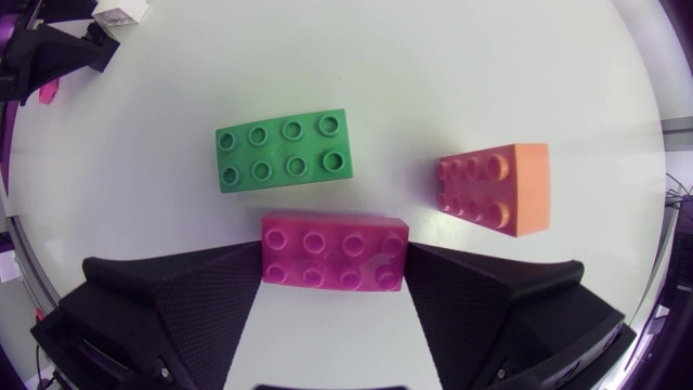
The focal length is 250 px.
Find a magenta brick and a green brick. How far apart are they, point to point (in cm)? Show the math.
Magenta brick: at (332, 251), depth ≈ 10.3 cm
Green brick: at (284, 148), depth ≈ 10.7 cm
Difference in the image plane ≈ 4.9 cm
Depth difference = 10.7 - 10.3 = 0.4 cm
Total distance = √(difference in the image plane² + depth difference²) = √(4.9² + 0.4²) = 4.9 cm
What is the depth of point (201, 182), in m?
0.127
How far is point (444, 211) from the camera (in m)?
0.120
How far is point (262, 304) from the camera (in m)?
0.129
